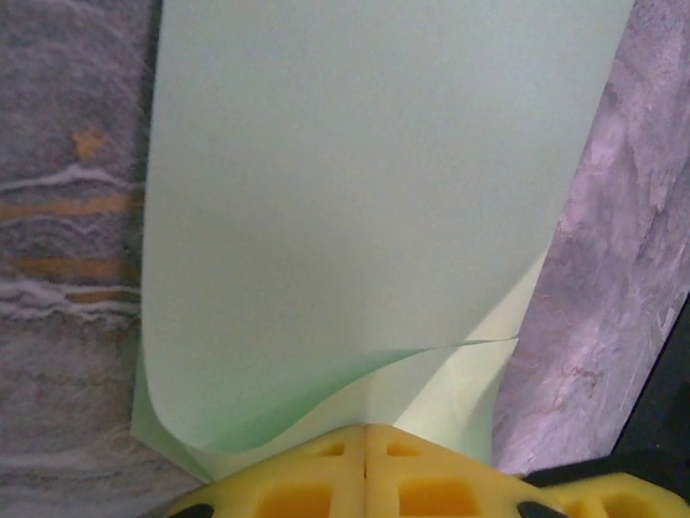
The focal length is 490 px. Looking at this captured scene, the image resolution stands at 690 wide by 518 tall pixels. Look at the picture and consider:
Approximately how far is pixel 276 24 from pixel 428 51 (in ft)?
0.088

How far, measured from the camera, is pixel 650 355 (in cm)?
30.6

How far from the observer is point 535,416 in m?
0.170

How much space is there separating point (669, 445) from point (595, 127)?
9.3cm

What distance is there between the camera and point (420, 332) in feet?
0.309

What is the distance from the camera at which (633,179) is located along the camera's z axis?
0.162m

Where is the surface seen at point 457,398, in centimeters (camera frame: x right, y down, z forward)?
(2.6, 3.3, 11.3)

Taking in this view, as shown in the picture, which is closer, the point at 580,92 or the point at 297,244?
the point at 297,244

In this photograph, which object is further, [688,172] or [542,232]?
[688,172]

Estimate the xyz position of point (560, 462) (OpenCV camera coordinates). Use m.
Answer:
(0.100, 0.095, 0.221)

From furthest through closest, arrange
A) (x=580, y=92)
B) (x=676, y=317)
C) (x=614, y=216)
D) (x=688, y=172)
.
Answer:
(x=676, y=317) → (x=688, y=172) → (x=614, y=216) → (x=580, y=92)

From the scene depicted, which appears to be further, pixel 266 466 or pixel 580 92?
pixel 580 92

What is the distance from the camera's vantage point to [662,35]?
5.47 inches

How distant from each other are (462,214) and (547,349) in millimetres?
86

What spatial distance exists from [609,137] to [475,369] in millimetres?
77

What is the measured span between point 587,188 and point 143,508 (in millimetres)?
130

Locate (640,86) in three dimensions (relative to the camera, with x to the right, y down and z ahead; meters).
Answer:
(0.086, -0.050, 0.140)

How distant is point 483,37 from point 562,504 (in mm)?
101

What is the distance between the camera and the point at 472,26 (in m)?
0.077

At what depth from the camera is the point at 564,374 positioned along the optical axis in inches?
7.03

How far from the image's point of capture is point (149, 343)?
0.182 feet

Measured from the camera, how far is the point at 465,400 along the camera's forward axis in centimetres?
11.7

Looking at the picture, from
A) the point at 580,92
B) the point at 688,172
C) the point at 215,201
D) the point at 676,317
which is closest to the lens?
the point at 215,201
